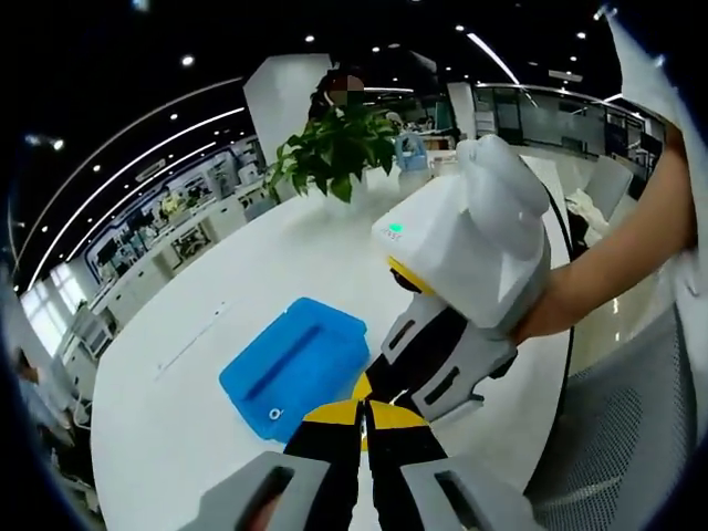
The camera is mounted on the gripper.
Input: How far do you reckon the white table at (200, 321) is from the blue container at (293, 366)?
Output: about 0.325 m
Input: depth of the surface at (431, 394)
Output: about 0.124 m
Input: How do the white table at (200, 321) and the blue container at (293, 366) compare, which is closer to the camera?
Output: the blue container
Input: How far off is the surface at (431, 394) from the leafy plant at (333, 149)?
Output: about 0.551 m
